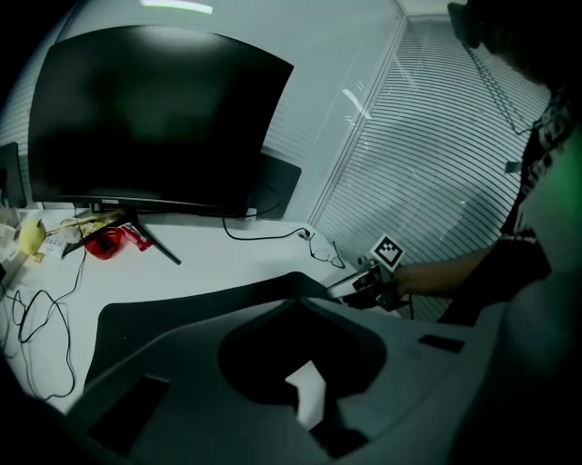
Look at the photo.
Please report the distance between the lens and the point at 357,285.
25.1 centimeters.
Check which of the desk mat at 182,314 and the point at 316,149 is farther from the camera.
The point at 316,149.
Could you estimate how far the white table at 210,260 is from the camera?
29.9 centimeters.
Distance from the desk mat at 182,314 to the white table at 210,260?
15.0 centimeters.
